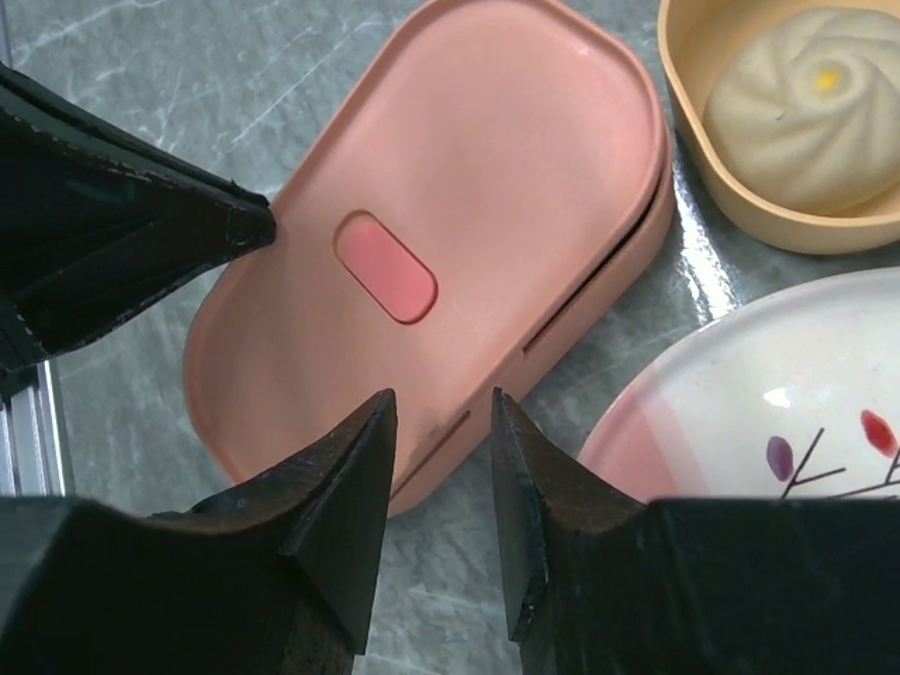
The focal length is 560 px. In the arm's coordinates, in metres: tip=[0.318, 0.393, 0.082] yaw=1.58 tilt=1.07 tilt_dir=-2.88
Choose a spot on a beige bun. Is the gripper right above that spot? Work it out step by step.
Beige bun: at (816, 92)
Going straight down, the gripper lands at: (467, 403)
Error right in the image ≈ 0.096 m
Error up in the image ≈ 0.081 m
Image right, in the arm's axes = (cos(yaw), sin(yaw)) = (cos(1.58), sin(1.58)) = (-0.009, 1.000)
Image up, in the arm's axes = (-sin(yaw), cos(yaw)) = (-1.000, -0.009)
Move = error right · image right + error up · image up = 0.096 · (-0.009, 1.000) + 0.081 · (-1.000, -0.009) = (-0.082, 0.095) m
Target = tip + move = (0.318, 0.393) + (-0.082, 0.095) = (0.236, 0.488) m
Length of the move = √((-0.082)² + 0.095²) = 0.125 m
Lined up (within 0.02 m)? 0.125 ≥ 0.02, so no
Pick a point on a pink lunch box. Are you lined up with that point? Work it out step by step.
Pink lunch box: at (464, 239)
Going straight down, the gripper lands at: (467, 403)
Error right in the image ≈ -0.001 m
Error up in the image ≈ 0.050 m
Image right, in the arm's axes = (cos(yaw), sin(yaw)) = (cos(1.58), sin(1.58)) = (-0.009, 1.000)
Image up, in the arm's axes = (-sin(yaw), cos(yaw)) = (-1.000, -0.009)
Move = error right · image right + error up · image up = -0.001 · (-0.009, 1.000) + 0.050 · (-1.000, -0.009) = (-0.050, -0.001) m
Target = tip + move = (0.318, 0.393) + (-0.050, -0.001) = (0.268, 0.392) m
Length of the move = √((-0.050)² + (-0.001)²) = 0.050 m
Lined up (within 0.02 m)? 0.050 ≥ 0.02, so no
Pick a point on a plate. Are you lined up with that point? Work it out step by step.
Plate: at (760, 408)
Going straight down, the gripper lands at: (467, 403)
Error right in the image ≈ 0.080 m
Error up in the image ≈ -0.001 m
Image right, in the arm's axes = (cos(yaw), sin(yaw)) = (cos(1.58), sin(1.58)) = (-0.009, 1.000)
Image up, in the arm's axes = (-sin(yaw), cos(yaw)) = (-1.000, -0.009)
Move = error right · image right + error up · image up = 0.080 · (-0.009, 1.000) + (-0.001) · (-1.000, -0.009) = (0.000, 0.080) m
Target = tip + move = (0.318, 0.393) + (0.000, 0.080) = (0.318, 0.473) m
Length of the move = √(0.000² + 0.080²) = 0.080 m
Lined up (within 0.02 m)? 0.080 ≥ 0.02, so no
